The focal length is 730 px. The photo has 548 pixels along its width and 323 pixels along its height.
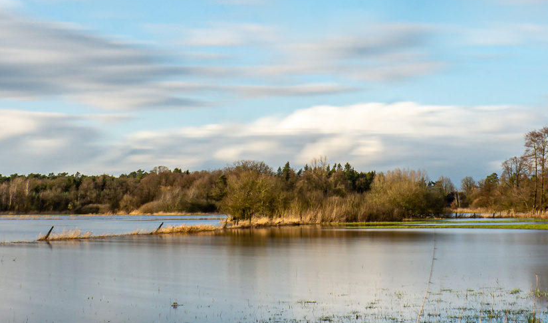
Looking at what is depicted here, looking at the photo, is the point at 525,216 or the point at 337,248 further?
the point at 525,216

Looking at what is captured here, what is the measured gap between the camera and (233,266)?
2619 centimetres

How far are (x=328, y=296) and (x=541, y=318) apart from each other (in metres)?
5.61

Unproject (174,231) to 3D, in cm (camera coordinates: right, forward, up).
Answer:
(-659, 4966, -461)

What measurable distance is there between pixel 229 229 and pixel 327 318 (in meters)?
37.8

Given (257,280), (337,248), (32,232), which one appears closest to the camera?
(257,280)

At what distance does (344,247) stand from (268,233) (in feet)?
42.6

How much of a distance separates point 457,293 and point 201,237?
27.6 metres

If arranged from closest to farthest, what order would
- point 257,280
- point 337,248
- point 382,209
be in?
point 257,280 → point 337,248 → point 382,209

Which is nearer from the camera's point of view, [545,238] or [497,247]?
[497,247]

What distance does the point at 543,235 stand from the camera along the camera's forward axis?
44.2m

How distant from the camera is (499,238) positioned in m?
42.0

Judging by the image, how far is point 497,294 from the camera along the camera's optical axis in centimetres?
1798

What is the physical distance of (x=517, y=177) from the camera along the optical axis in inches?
3100

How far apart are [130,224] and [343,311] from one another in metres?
54.4

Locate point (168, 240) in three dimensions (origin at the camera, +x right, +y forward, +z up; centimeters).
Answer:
(-600, 4268, -445)

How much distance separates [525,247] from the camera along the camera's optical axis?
34.5 m

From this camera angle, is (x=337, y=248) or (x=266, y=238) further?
(x=266, y=238)

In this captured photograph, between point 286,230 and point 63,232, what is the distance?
14.9 metres

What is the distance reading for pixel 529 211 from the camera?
250 feet

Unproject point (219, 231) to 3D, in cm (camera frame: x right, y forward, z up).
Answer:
(-367, 5092, -474)

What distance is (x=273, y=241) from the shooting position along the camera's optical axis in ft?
131

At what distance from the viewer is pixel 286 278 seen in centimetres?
2230
